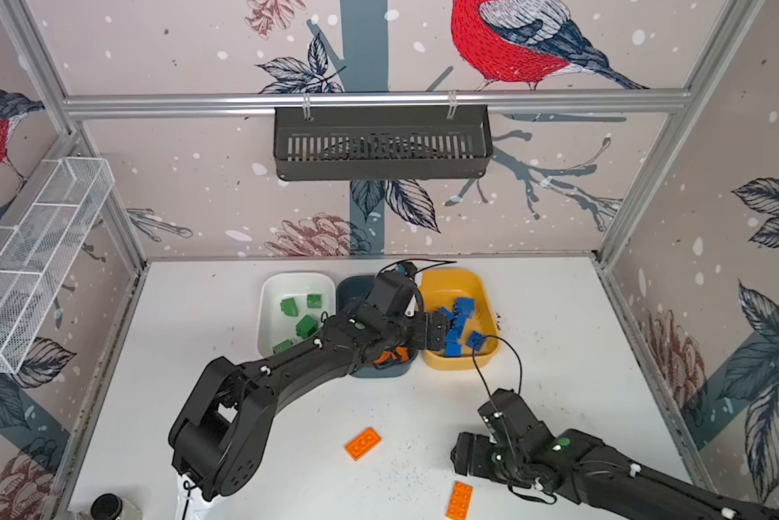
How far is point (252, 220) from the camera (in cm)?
119.7
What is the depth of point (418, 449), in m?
0.920
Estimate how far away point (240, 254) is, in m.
1.271
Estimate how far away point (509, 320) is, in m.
1.113
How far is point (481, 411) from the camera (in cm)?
71.9
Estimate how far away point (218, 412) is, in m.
0.582
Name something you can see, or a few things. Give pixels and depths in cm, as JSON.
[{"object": "orange lego brick lone", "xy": [461, 495], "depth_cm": 85.6}, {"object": "orange lego brick tilted", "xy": [367, 440], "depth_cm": 92.0}]
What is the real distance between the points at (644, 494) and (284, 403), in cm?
40.3
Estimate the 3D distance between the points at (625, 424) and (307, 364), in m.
0.710
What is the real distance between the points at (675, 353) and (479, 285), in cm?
41.8
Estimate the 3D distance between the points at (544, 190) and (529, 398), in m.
0.486
